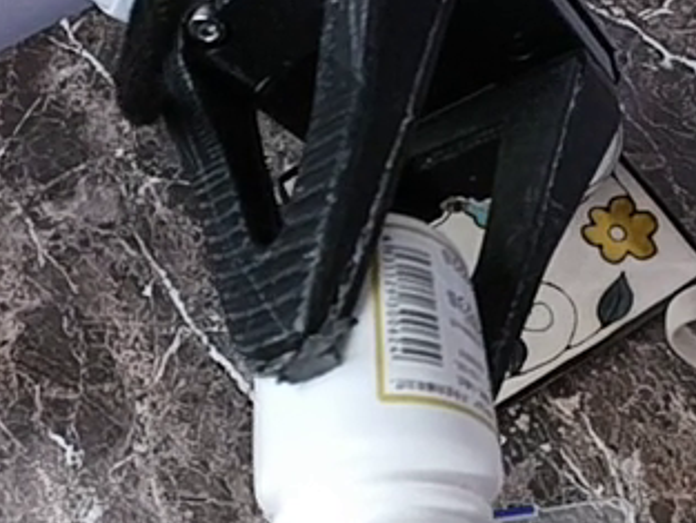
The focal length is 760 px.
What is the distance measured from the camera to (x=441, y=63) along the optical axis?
15.1 cm

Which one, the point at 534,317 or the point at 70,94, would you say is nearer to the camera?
the point at 534,317

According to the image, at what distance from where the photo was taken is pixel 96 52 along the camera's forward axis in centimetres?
61.3

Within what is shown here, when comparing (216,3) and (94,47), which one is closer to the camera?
(216,3)

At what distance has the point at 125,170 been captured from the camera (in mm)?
544

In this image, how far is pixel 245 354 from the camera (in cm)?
10.3

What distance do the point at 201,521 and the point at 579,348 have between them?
0.782ft

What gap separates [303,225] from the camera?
0.101m

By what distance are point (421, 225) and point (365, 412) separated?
0.101ft

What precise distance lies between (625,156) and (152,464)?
374mm

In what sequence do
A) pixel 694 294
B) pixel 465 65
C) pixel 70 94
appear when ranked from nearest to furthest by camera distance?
pixel 465 65 → pixel 694 294 → pixel 70 94

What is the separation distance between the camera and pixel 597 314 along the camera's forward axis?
1.435ft

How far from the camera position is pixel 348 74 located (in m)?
0.102

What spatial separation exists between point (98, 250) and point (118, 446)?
5.61 inches

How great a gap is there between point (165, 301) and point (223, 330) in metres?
0.046

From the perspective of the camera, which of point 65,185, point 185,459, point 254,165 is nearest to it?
point 254,165

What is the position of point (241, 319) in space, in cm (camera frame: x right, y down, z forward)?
(-1.5, 0.8, 10.5)

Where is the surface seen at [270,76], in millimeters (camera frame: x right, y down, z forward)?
(-15, -34, 137)

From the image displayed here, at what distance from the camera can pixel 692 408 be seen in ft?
1.365

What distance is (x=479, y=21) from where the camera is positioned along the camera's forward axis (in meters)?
0.140

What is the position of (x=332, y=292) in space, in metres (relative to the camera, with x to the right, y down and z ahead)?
(-0.002, 0.004, 0.098)

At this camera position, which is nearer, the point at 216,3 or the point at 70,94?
the point at 216,3

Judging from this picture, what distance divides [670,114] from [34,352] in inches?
18.90
